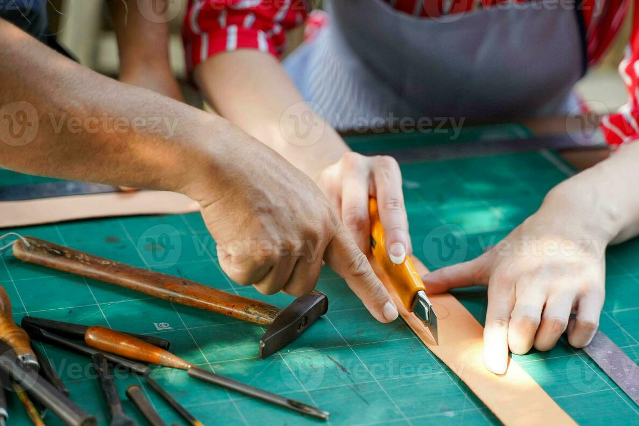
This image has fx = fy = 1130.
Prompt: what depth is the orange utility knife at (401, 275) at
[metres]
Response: 1.011 metres

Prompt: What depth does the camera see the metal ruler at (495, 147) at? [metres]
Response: 1.362 metres

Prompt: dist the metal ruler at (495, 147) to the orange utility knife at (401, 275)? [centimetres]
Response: 40.4 centimetres

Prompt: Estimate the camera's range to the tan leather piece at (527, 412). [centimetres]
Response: 91.5 centimetres

